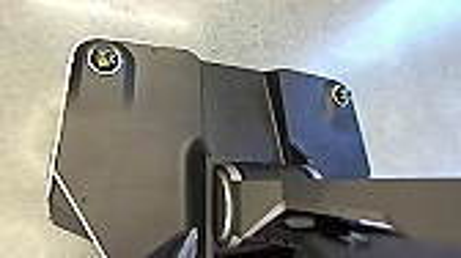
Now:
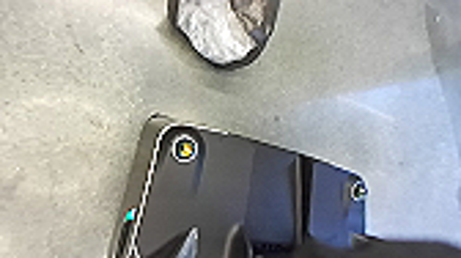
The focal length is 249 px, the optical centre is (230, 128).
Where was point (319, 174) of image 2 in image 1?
[288, 82]
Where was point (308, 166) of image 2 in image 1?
[275, 76]
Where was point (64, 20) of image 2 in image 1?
out of view
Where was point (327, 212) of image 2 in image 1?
[309, 121]
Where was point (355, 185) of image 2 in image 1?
[335, 89]
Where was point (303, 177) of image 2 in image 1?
[272, 90]
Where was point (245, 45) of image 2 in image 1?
out of view
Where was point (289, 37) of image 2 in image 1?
out of view
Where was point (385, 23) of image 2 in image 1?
out of view
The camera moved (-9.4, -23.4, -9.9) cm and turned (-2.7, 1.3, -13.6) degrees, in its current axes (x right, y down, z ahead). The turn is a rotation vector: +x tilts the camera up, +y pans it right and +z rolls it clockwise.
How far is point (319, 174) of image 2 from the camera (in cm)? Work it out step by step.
Same point in image 1: (288, 82)
Lens distortion: small
Without the rotation = (288, 82) rotated by (2.7, -1.3, 13.6) degrees = (293, 85)
Parallax in y = 85 - 174 = -89 px
Pixels from centre = 85 - 128 = -43 px
Depth = (focal length * move down - pixels from centre * move ahead) / parallax = (249 * (-23.4) - (-43) * (-9.9)) / (-89) = (-5826.6 - 425.7) / (-89) = -6252.3 / (-89) = 70.3 cm
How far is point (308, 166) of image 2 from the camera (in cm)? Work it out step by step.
Same point in image 1: (275, 76)
Lens distortion: small
Without the rotation = (275, 76) rotated by (2.7, -1.3, 13.6) degrees = (282, 75)
Parallax in y = 75 - 166 = -91 px
Pixels from centre = 75 - 128 = -53 px
Depth = (focal length * move down - pixels from centre * move ahead) / parallax = (249 * (-23.4) - (-53) * (-9.9)) / (-91) = (-5826.6 - 524.7) / (-91) = -6351.3 / (-91) = 69.8 cm
